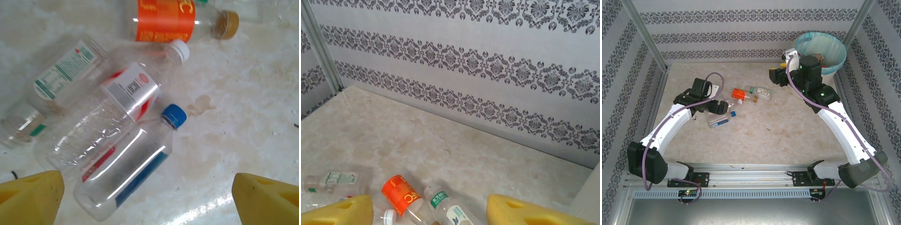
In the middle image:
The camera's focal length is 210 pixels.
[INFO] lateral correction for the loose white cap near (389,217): left
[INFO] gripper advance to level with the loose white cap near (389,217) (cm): 24
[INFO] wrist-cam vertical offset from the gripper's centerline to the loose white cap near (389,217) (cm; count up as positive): -28
